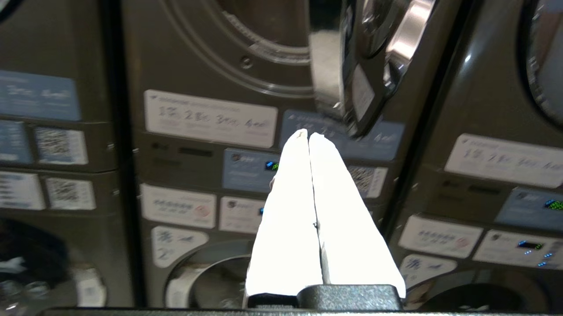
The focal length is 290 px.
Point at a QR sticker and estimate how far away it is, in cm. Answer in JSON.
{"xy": [71, 192], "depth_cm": 73.1}
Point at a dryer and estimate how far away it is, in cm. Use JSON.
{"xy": [476, 237], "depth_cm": 77.9}
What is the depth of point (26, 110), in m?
0.629
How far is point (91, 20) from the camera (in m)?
0.579
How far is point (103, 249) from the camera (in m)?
0.823
